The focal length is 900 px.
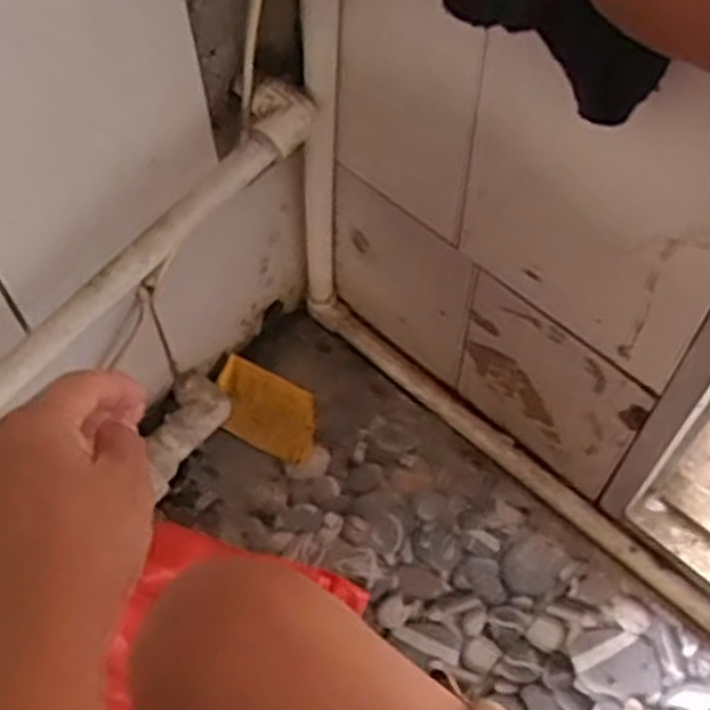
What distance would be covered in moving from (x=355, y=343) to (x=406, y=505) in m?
0.194

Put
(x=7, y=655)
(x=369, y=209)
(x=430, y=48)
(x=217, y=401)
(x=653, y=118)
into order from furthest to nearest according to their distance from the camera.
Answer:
1. (x=217, y=401)
2. (x=369, y=209)
3. (x=430, y=48)
4. (x=653, y=118)
5. (x=7, y=655)

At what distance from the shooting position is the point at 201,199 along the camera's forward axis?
2.223 ft

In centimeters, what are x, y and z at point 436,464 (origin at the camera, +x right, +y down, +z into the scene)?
(8.5, 11.3, 93.0)

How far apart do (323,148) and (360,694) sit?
0.526 metres

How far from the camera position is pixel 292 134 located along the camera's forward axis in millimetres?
697

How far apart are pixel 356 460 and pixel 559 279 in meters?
0.338

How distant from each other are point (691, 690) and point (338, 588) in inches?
12.90

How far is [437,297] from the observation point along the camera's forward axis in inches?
33.45

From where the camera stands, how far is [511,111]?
596 mm

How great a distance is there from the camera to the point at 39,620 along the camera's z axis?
28.1 cm

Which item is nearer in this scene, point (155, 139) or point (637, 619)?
point (155, 139)

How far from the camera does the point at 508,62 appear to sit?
0.568 meters

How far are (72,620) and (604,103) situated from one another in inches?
14.97

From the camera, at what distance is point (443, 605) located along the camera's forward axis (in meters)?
0.852

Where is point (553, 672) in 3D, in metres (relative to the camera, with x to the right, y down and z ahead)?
(0.181, 0.291, 0.817)

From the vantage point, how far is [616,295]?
0.648 meters

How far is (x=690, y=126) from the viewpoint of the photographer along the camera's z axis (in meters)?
0.485

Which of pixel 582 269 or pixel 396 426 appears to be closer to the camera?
pixel 582 269

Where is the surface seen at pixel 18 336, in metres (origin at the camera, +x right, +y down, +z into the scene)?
(-0.263, -0.015, 0.699)

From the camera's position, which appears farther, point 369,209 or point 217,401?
point 217,401

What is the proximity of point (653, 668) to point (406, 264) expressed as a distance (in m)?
0.433

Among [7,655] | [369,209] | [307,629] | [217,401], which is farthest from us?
[217,401]
